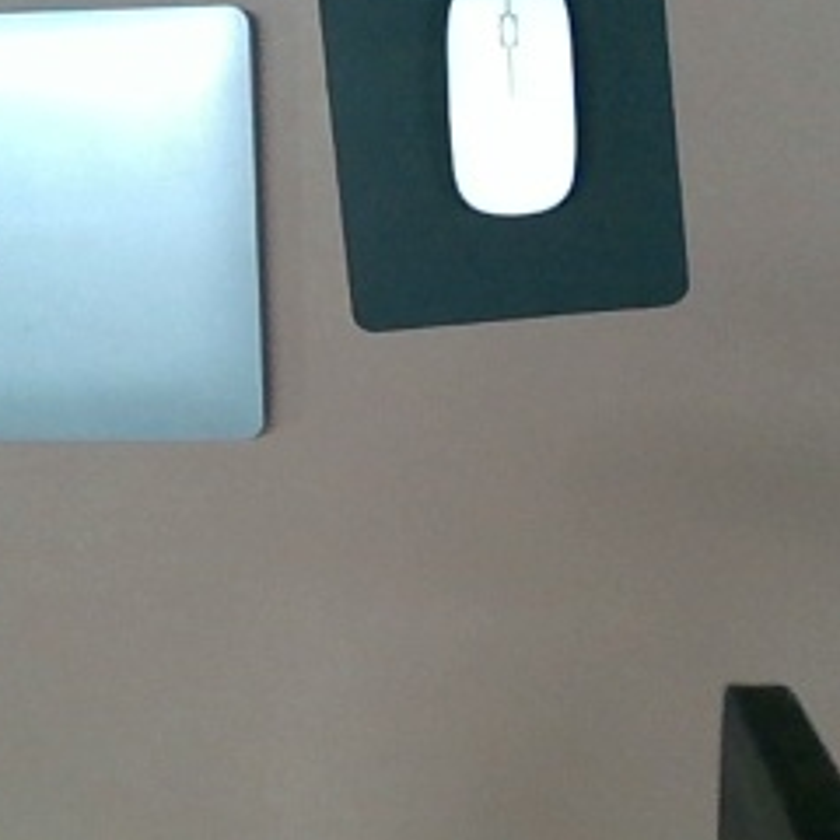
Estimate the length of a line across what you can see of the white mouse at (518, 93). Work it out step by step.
Actual size ≈ 5.7 cm
Edges: (448, 97), (571, 91)
Apparent size = √((571 − 448)² + (97 − 91)²) = 123 px
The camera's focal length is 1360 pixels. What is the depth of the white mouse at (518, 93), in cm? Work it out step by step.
Depth = focal length × actual size / apparent size = 1360 × 5.7 / 123 = 63.0 cm
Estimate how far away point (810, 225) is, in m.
0.649
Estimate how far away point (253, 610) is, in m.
0.688
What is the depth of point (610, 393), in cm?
66.5
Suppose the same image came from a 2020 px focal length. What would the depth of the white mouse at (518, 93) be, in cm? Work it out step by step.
Depth = focal length × actual size / apparent size = 2020 × 5.7 / 123 = 93.6 cm
